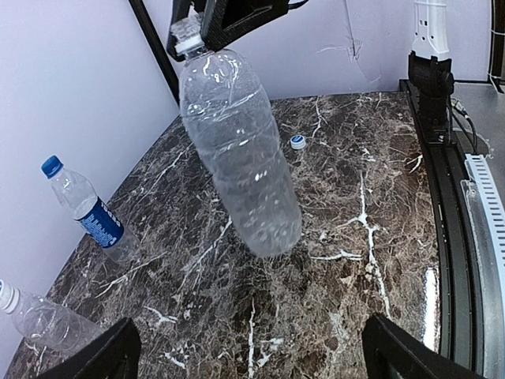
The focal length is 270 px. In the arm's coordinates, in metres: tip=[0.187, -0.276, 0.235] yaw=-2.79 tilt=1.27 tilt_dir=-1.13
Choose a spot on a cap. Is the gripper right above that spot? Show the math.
Cap: pixel (53, 165)
Spot straight below the gripper: below the picture
Gap right in the picture ≈ -0.286 m
Gap up in the picture ≈ 0.225 m
Picture right, in the arm's axes = (cos(yaw), sin(yaw)) = (cos(-2.79), sin(-2.79)) = (-0.939, -0.344)
Picture up, in the arm's axes = (-sin(yaw), cos(yaw)) = (0.344, -0.939)
Move = gap right × picture right + gap up × picture up = -0.286 × (-0.939, -0.344) + 0.225 × (0.344, -0.939) = (0.346, -0.113) m
Target = tip + move = (0.187, -0.276) + (0.346, -0.113) = (0.533, -0.389) m
Length of the move = √(0.346² + (-0.113)²) = 0.364 m
Lined up (within 0.02 m)? 0.364 ≥ 0.02, so no
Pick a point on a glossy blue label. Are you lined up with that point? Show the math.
Glossy blue label: pixel (100, 223)
Spot straight below the gripper: below the picture
Gap right in the picture ≈ -0.275 m
Gap up in the picture ≈ 0.216 m
Picture right, in the arm's axes = (cos(yaw), sin(yaw)) = (cos(-2.79), sin(-2.79)) = (-0.939, -0.344)
Picture up, in the arm's axes = (-sin(yaw), cos(yaw)) = (0.344, -0.939)
Move = gap right × picture right + gap up × picture up = -0.275 × (-0.939, -0.344) + 0.216 × (0.344, -0.939) = (0.333, -0.108) m
Target = tip + move = (0.187, -0.276) + (0.333, -0.108) = (0.520, -0.384) m
Length of the move = √(0.333² + (-0.108)²) = 0.350 m
Lined up (within 0.02 m)? 0.350 ≥ 0.02, so no
